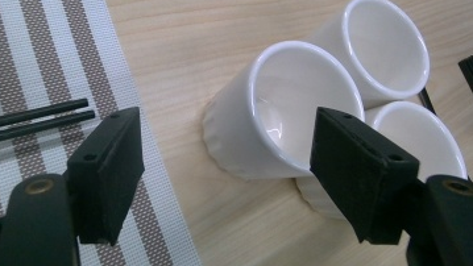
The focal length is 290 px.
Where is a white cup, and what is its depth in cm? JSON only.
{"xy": [269, 92], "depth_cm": 18.5}
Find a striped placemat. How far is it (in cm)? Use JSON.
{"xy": [44, 53], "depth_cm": 16.4}
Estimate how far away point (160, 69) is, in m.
0.185
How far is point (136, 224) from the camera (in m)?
0.155
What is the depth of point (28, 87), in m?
0.157
